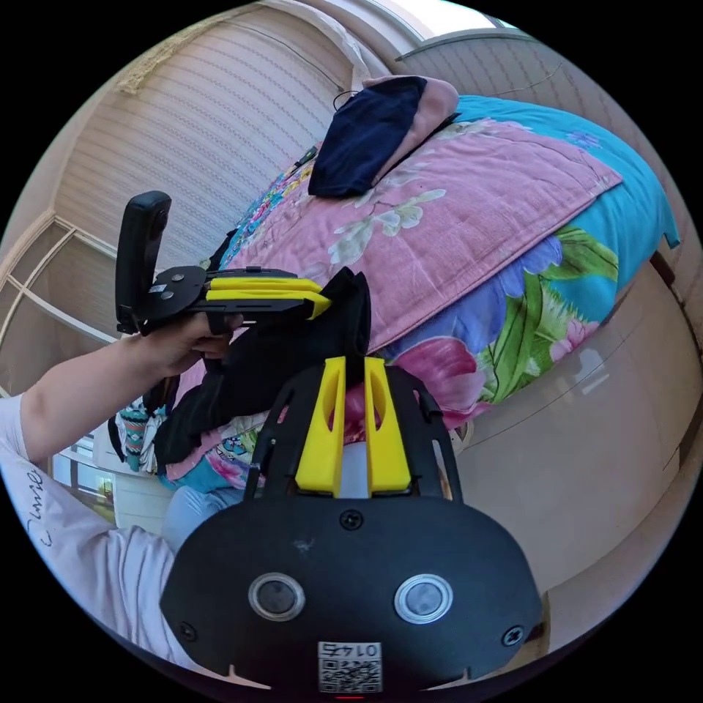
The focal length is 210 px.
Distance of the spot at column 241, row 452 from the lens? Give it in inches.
12.5 inches

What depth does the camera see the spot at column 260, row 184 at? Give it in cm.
132.1 centimetres

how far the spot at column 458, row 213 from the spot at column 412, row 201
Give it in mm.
75 millimetres

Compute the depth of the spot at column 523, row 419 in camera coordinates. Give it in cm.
49.8 centimetres

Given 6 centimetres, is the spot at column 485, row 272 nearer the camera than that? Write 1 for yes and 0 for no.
0

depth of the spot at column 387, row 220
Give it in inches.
8.7 inches

